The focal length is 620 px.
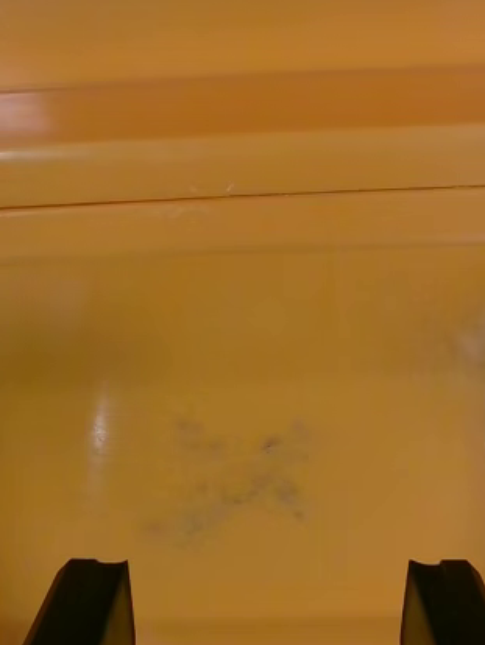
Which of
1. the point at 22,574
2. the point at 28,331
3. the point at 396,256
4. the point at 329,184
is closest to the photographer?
the point at 329,184

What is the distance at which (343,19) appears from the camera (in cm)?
18.3

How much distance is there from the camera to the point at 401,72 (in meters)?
0.187

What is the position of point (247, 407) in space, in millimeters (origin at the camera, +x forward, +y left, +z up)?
(258, -2, -35)

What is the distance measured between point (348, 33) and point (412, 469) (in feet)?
0.597

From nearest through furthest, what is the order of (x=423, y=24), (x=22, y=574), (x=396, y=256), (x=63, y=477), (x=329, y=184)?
(x=329, y=184) → (x=423, y=24) → (x=396, y=256) → (x=63, y=477) → (x=22, y=574)

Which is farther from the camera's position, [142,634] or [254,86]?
[142,634]

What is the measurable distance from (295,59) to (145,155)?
0.244 ft

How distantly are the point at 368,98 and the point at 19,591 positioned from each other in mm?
291

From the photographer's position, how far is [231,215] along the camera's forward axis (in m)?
0.150

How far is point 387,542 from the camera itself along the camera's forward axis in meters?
0.294

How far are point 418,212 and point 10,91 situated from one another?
0.139m

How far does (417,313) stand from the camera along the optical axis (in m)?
0.233

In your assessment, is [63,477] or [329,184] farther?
[63,477]

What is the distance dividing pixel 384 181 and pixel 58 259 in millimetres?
84

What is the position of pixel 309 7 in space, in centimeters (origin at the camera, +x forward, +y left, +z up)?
(18.1, -2.0, 9.7)

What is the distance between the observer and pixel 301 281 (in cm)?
22.9

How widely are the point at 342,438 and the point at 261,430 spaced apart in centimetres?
3.5

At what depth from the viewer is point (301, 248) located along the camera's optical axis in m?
0.153

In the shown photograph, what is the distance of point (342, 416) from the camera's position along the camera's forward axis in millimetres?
258

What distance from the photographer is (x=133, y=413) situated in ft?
0.861

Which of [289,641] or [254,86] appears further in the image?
[289,641]

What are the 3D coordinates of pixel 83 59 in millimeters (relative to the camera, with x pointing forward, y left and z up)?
(193, 51, 84)
